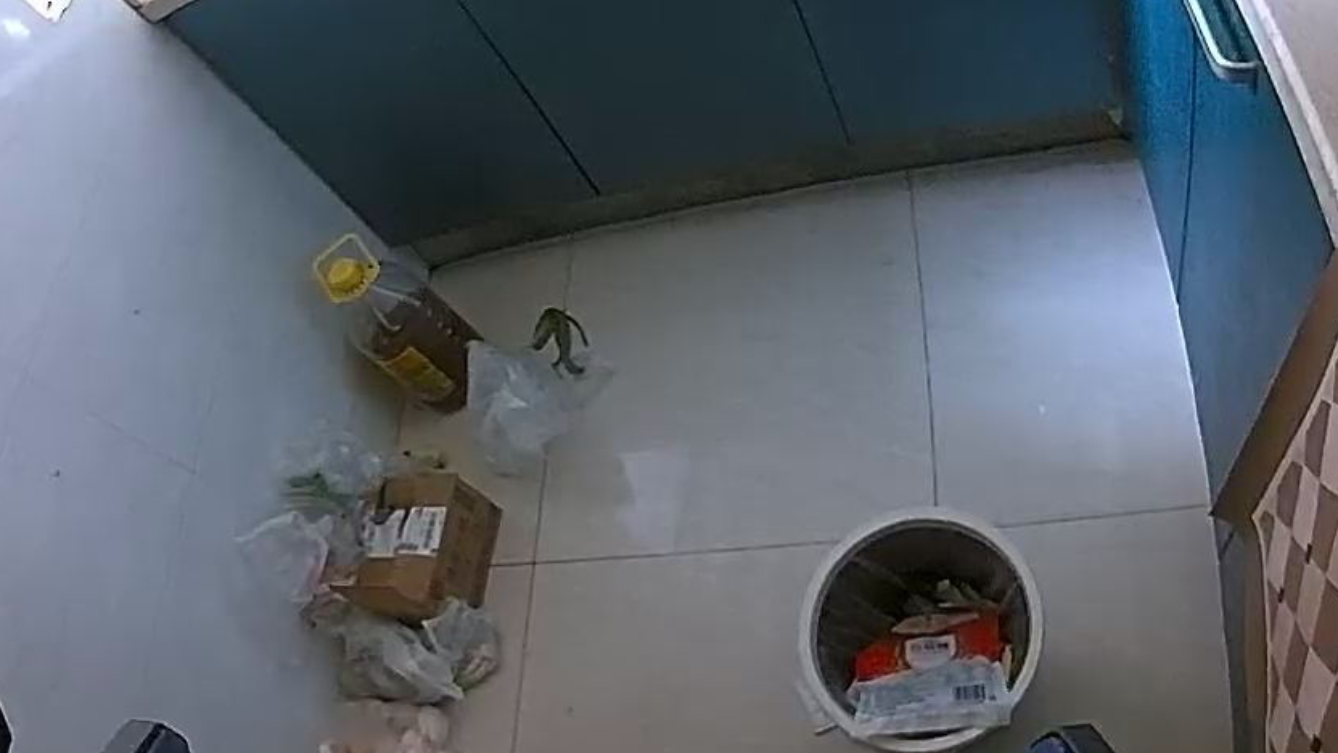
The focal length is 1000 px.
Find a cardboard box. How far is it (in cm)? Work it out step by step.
Position in the image: (430, 534)
Edge pixels: (406, 620), (452, 473)
Size in pixels = √((452 − 406)² + (620 − 473)²) = 154 px
True size ≈ 21.4 cm
Depth = focal length × true size / size in pixels = 1000 × 21.4 / 154 = 139.0 cm
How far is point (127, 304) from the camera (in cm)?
111.6
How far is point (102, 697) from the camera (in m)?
1.019
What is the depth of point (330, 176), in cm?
148.2
